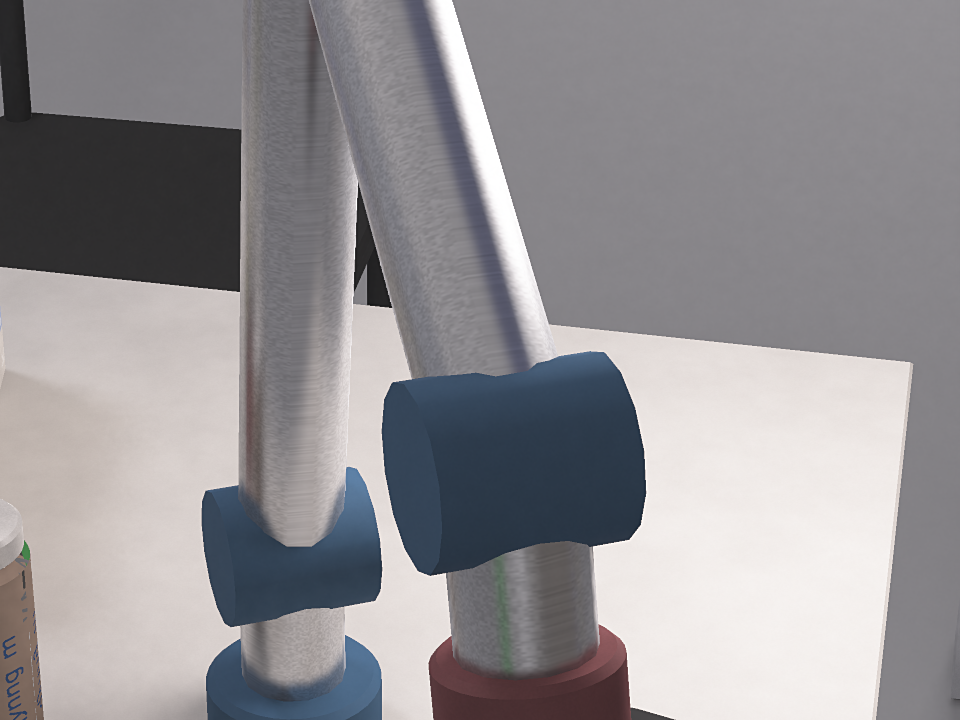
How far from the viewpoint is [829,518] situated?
1.506 meters

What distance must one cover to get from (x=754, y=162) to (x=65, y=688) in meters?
2.495

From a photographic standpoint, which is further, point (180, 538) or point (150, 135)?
point (150, 135)

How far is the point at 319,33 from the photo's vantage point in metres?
0.971

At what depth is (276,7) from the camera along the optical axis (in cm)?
106.8

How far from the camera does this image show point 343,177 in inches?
44.32

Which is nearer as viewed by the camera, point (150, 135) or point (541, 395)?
point (541, 395)

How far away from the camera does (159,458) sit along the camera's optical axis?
5.097ft

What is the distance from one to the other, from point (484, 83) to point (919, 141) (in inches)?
25.93

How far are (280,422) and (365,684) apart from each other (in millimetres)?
172

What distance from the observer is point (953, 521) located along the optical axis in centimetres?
291.1

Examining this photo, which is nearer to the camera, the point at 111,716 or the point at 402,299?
the point at 402,299

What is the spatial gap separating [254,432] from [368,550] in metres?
0.088

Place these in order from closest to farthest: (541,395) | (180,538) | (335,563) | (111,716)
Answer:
(541,395), (335,563), (111,716), (180,538)

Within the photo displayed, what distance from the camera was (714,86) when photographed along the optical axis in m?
3.970

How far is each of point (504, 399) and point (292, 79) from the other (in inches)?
10.36

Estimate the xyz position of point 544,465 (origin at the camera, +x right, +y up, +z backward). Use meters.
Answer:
(0.021, -0.035, -0.868)

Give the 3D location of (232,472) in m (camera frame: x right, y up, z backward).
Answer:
(-0.145, -0.066, -1.541)

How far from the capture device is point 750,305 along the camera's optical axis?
335.2 cm

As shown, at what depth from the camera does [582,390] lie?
88.1 cm

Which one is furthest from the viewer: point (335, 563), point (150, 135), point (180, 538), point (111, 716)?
point (150, 135)

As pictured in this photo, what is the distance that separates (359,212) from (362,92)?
1.584 m

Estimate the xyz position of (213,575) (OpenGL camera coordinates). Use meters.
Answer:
(-0.130, -0.105, -1.282)
